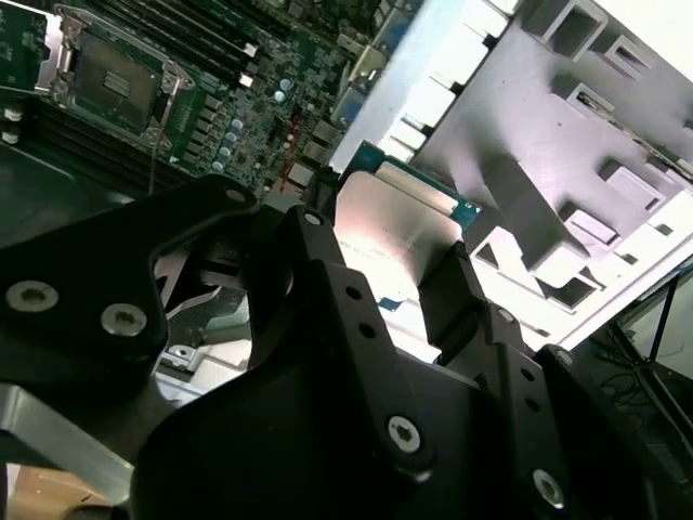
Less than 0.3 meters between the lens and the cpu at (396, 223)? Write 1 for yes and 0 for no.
1
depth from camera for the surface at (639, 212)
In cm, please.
I'd estimate 38.6 centimeters.
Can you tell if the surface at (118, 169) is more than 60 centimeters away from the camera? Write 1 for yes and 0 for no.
0
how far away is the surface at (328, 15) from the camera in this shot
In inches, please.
Looks like 11.5 inches.
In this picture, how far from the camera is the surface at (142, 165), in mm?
The surface at (142, 165) sits about 356 millimeters away.
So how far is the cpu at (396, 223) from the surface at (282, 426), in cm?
Roughly 9.2 centimeters.
